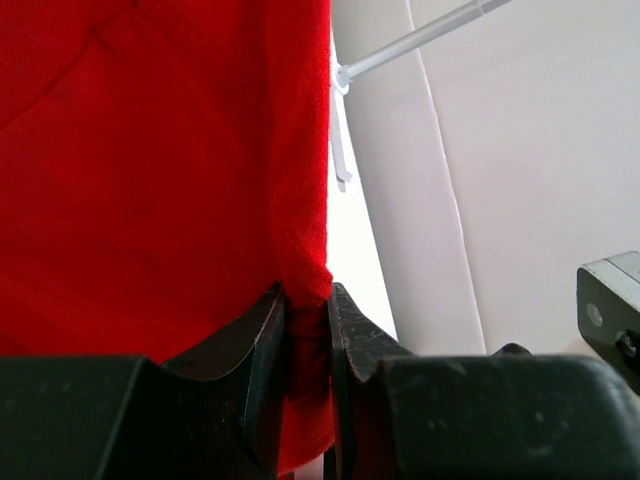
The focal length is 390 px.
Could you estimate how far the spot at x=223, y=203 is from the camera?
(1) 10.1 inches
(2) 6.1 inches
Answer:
(2) 6.1 inches
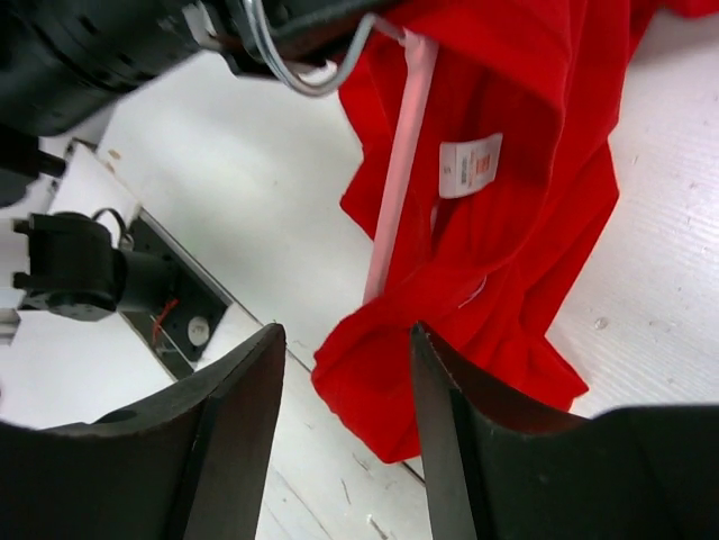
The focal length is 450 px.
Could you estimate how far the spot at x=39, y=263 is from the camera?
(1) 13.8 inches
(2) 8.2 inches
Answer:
(1) 13.8 inches
